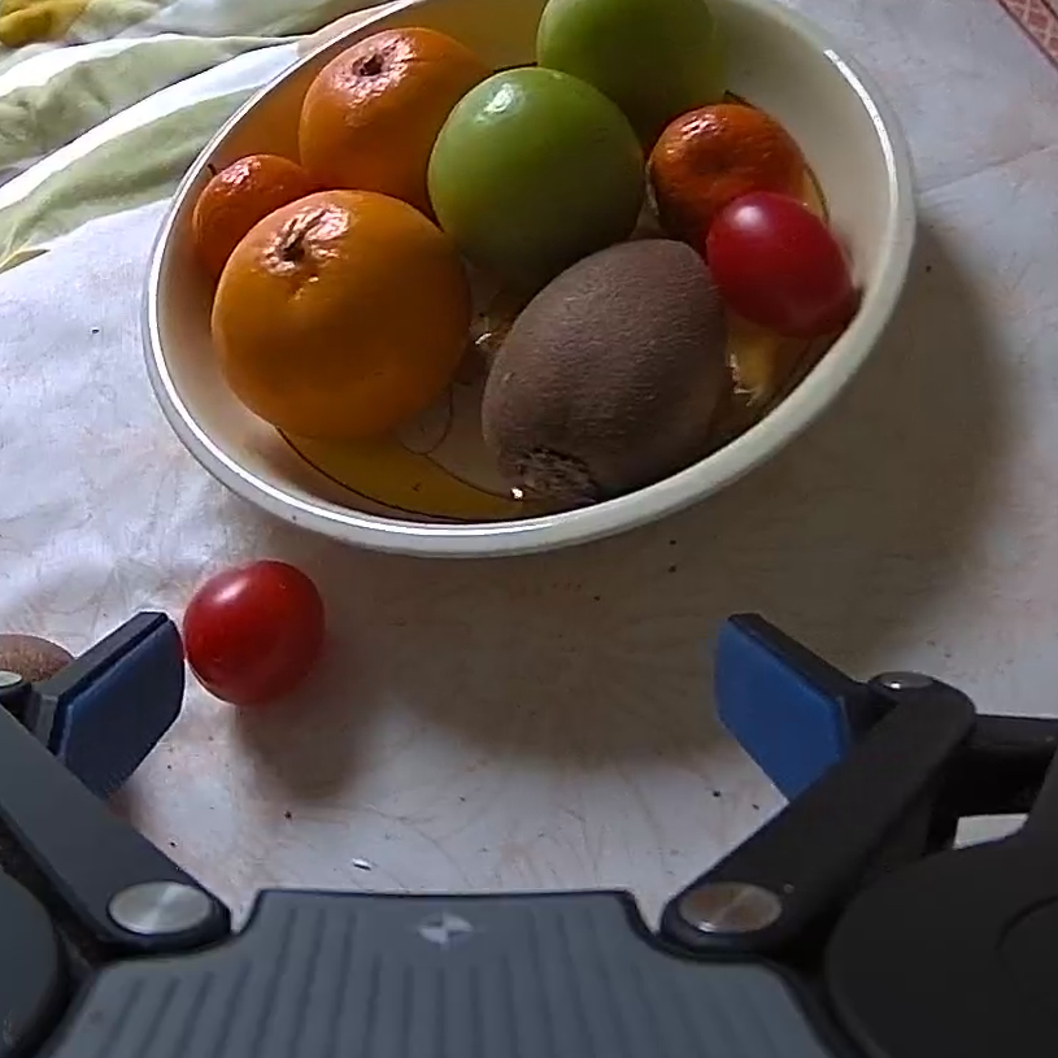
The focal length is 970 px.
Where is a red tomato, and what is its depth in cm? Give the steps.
Location: (249, 622)
Edges: (234, 570), (277, 697)
Apparent size = sqrt((277 - 234)**2 + (697 - 570)**2) = 134 px
Physical size ~ 3.0 cm
Distance = focal length * physical size / apparent size = 970 * 3.0 / 134 = 21.7 cm
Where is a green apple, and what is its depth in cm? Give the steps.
Location: (539, 165)
Edges: (439, 221), (626, 120)
Apparent size = sqrt((626 - 439)**2 + (221 - 120)**2) = 213 px
Physical size ~ 5.1 cm
Distance = focal length * physical size / apparent size = 970 * 5.1 / 213 = 23.2 cm
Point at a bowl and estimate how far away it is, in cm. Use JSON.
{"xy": [819, 83], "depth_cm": 23.8}
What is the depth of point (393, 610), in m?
0.222
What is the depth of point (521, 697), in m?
0.202
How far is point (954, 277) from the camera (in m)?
0.226
